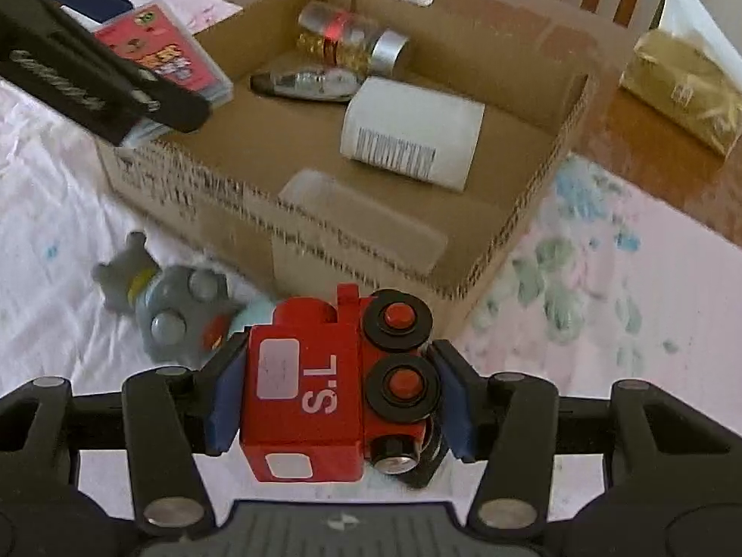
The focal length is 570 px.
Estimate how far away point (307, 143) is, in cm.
38.9
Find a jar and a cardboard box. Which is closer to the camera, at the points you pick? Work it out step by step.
Jar: pixel (354, 42), depth ≈ 42.8 cm
Cardboard box: pixel (211, 186), depth ≈ 28.5 cm
Comparison: 28.5 < 42.8
Closer: cardboard box
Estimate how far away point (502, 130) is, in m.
0.425
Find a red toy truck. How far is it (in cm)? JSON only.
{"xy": [342, 391], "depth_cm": 12.4}
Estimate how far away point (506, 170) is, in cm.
39.4
